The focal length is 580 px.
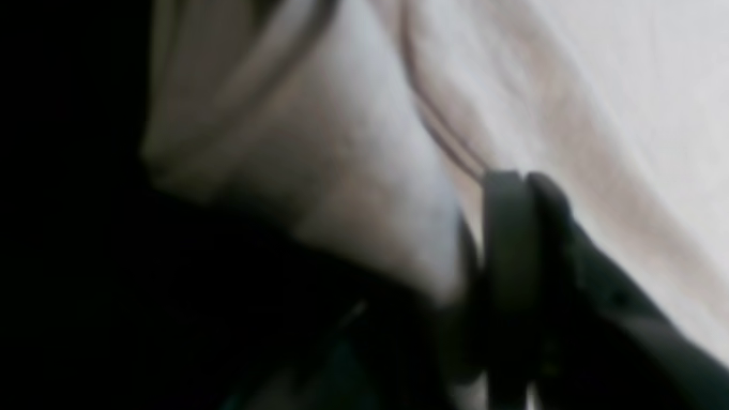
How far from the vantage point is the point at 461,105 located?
135 mm

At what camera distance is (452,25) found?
13.6 centimetres

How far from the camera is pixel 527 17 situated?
15.1 centimetres

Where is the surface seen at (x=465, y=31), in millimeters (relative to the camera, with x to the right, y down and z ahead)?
(24, -41, 138)

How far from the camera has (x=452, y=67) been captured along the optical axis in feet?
0.439

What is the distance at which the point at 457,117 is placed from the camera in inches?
5.26

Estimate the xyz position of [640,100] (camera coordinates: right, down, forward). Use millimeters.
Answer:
(93, -36, 186)

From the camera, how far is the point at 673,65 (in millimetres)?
204

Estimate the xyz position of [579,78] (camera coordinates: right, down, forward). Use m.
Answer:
(0.062, -0.037, 0.162)

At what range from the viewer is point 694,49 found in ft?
0.706

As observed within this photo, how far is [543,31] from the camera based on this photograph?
0.154 m

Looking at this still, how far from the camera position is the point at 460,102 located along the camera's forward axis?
13.5 cm
